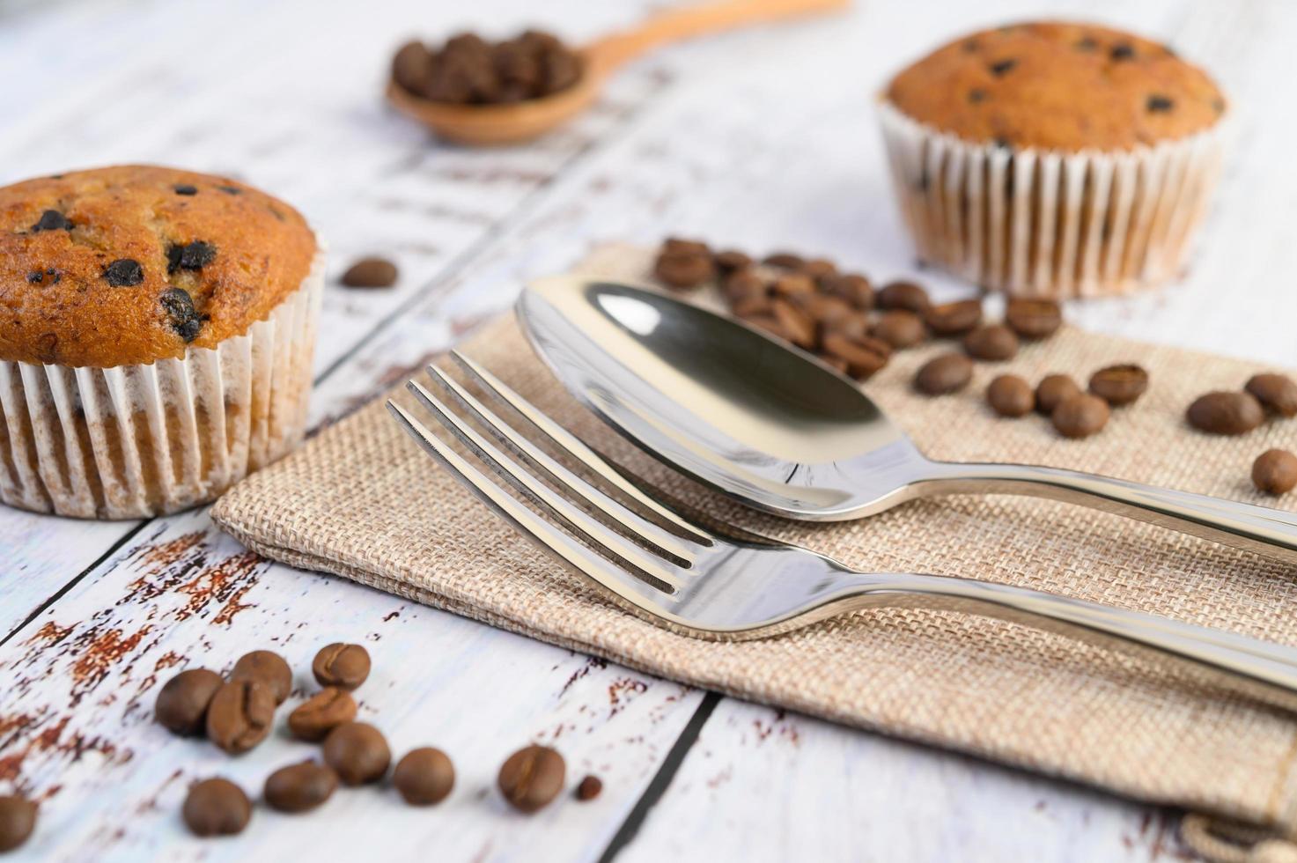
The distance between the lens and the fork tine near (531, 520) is eleven inches.
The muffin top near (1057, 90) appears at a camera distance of fifteen inches.
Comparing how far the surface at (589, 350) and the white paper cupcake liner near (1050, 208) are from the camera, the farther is the white paper cupcake liner near (1050, 208).
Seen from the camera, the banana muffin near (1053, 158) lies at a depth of fourteen inches.
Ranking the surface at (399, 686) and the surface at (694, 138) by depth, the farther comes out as the surface at (694, 138).
